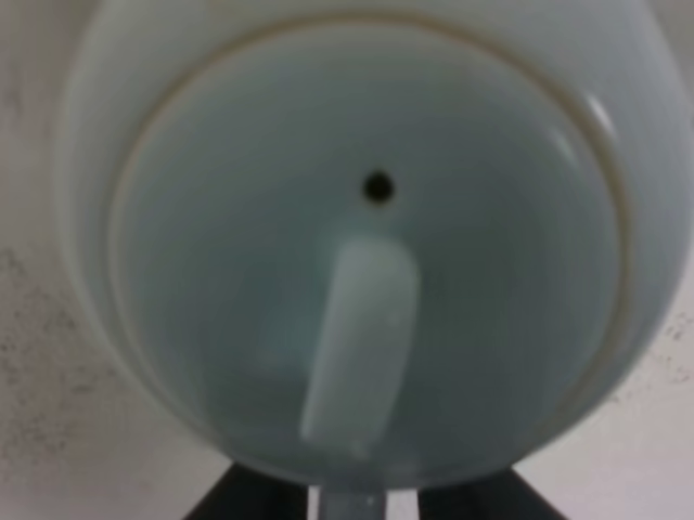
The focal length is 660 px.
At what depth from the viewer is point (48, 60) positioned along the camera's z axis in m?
0.13

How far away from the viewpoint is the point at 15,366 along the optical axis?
0.16m

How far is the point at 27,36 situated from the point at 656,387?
0.496 feet

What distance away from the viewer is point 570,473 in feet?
0.55

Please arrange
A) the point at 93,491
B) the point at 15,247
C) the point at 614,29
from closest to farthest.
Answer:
the point at 614,29 < the point at 15,247 < the point at 93,491

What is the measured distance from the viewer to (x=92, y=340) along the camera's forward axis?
0.16 meters

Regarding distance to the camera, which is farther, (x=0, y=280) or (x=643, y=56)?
(x=0, y=280)

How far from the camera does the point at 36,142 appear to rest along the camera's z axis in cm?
13.4

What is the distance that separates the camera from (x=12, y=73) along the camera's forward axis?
0.13 m

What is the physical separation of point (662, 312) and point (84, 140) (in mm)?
125

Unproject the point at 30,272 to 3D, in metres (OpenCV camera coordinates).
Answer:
(-0.072, 0.002, 0.148)

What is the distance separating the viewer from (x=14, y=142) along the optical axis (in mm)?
134

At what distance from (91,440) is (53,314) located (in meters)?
0.04

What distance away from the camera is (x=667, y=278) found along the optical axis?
140mm

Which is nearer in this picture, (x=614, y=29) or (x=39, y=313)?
(x=614, y=29)

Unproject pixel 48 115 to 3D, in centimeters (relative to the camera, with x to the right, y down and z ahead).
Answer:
(-6.0, -2.9, 13.1)

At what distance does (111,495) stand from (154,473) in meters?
0.01

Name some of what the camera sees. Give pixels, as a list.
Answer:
- blue porcelain teapot (358, 217)
